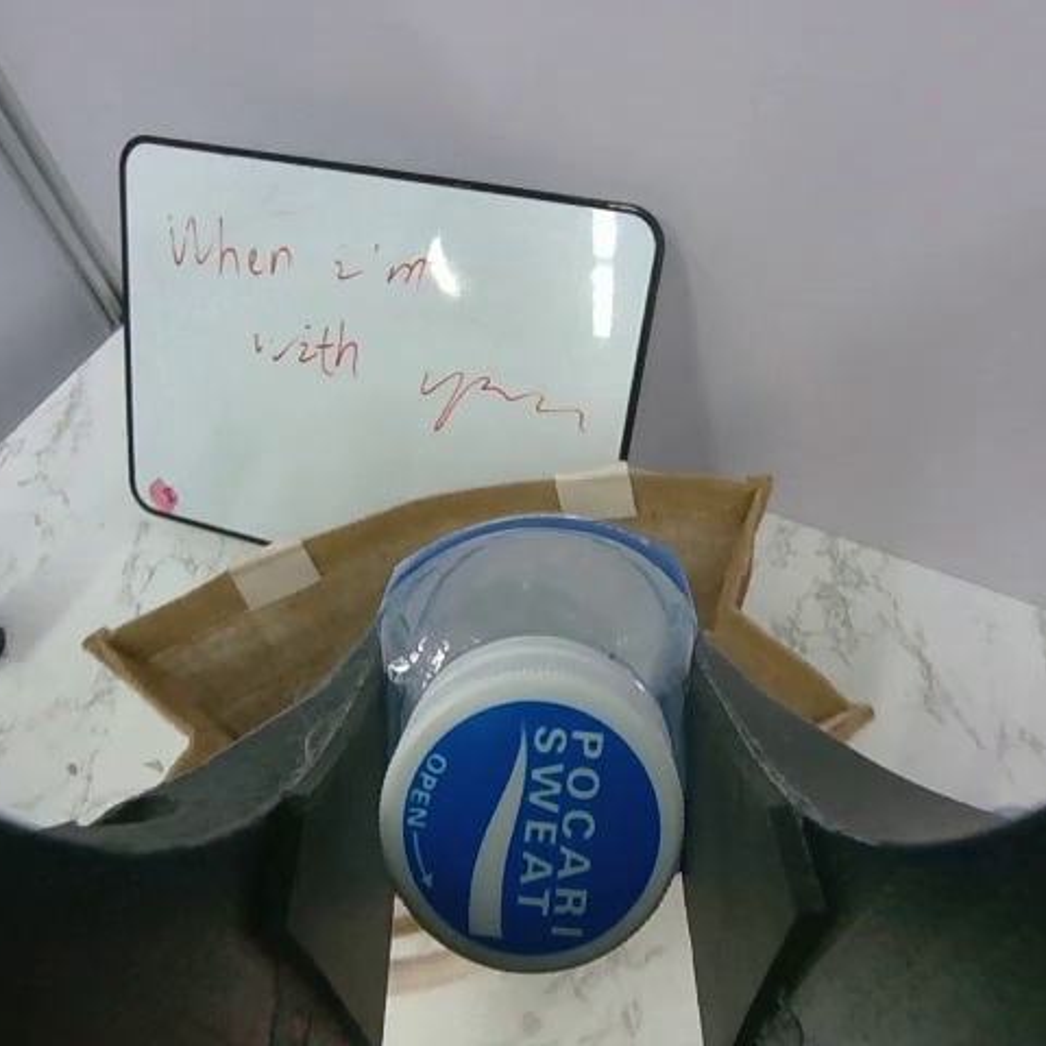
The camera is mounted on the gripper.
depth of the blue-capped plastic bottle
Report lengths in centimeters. 11
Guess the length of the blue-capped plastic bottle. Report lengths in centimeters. 6
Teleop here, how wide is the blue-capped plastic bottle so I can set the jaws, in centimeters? 3
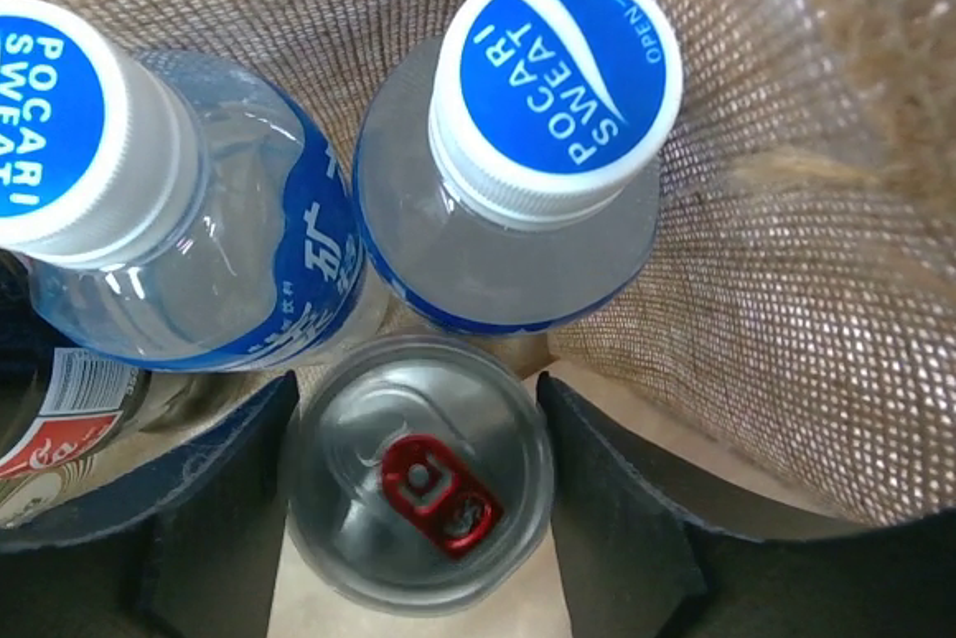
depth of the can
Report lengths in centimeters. 13
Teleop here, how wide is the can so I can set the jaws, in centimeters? 5
